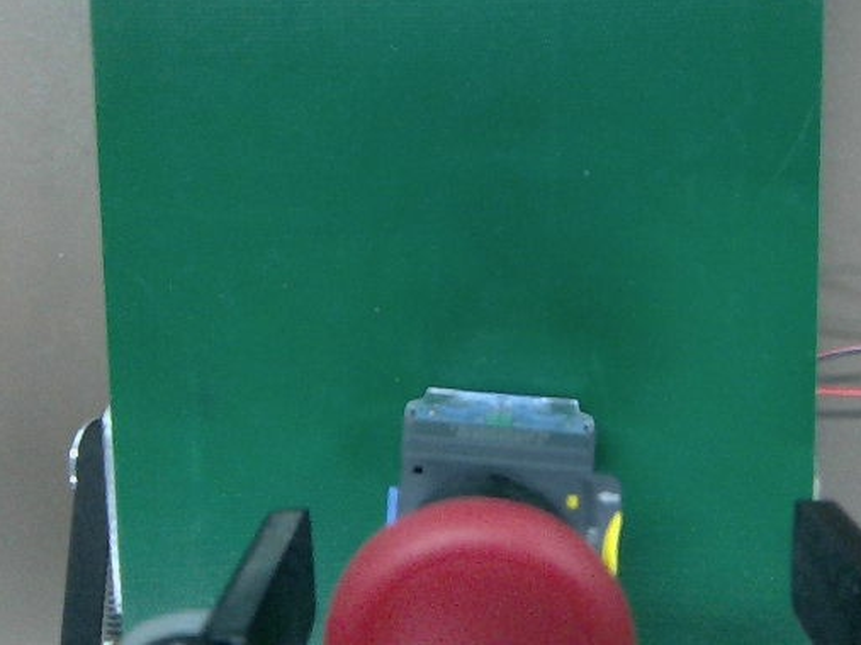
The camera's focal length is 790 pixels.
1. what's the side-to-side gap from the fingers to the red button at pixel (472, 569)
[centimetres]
Left by 1.4 centimetres
